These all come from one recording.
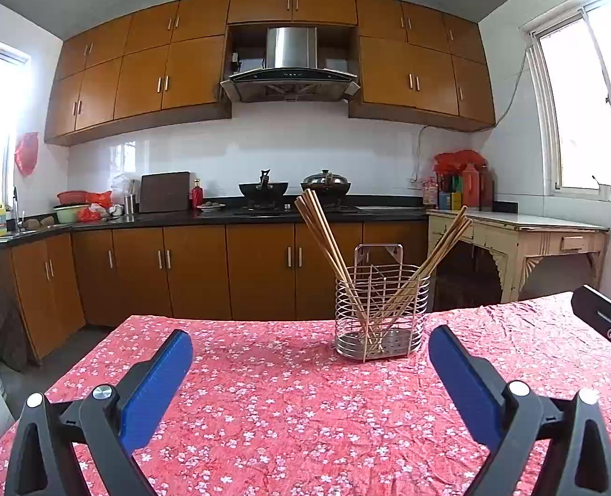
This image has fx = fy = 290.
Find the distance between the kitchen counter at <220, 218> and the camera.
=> Maybe 1.49 metres.
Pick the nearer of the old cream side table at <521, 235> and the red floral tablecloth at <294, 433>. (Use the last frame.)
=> That's the red floral tablecloth.
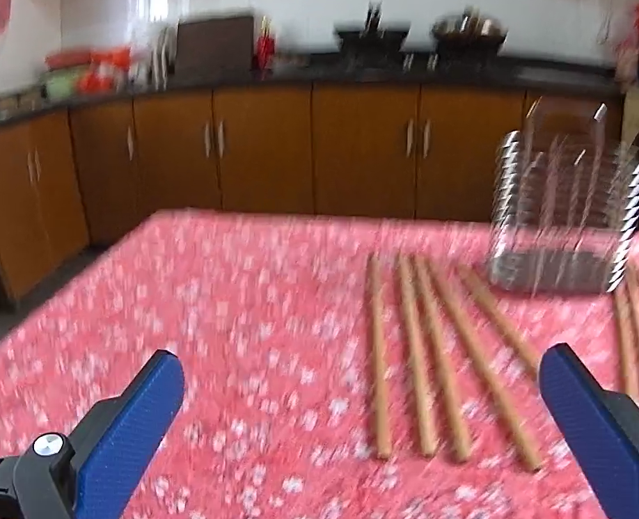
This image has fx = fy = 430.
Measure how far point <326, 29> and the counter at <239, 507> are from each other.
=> Around 2.01 metres, point to point.
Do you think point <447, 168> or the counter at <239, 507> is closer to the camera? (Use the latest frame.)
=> The counter at <239, 507>.
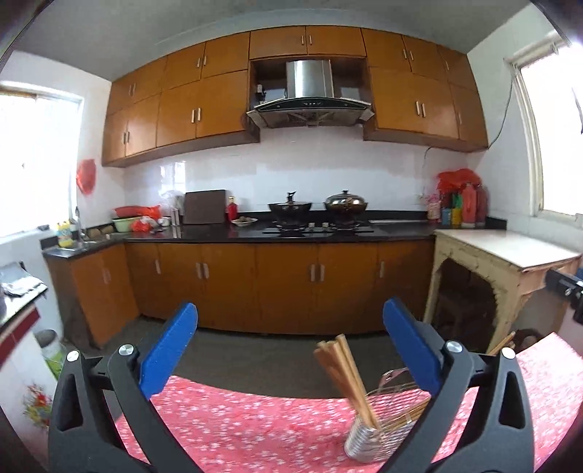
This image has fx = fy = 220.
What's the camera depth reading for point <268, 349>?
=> I'd estimate 1.38 metres.
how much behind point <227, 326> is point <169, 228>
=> Roughly 0.25 metres farther from the camera.
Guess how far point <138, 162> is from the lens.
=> Close to 1.85 metres.
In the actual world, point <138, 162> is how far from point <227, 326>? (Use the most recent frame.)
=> 1.85 metres or so.
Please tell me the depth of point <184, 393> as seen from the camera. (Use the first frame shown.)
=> The camera is 0.32 metres from point <184, 393>.
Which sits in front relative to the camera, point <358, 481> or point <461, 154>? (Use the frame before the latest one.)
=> The nearer one is point <358, 481>.
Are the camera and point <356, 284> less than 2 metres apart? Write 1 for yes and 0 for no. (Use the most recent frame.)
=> 1
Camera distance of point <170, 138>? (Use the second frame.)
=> Estimated at 1.59 metres.
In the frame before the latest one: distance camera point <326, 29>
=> 1.81 metres from the camera.
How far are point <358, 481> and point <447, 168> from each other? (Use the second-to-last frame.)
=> My estimate is 1.39 metres.
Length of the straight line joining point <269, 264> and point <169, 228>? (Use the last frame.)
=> It's about 1.04 metres.
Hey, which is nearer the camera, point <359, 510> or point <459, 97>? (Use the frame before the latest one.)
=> Closer: point <359, 510>
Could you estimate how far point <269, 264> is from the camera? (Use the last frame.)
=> 1.38 metres from the camera.
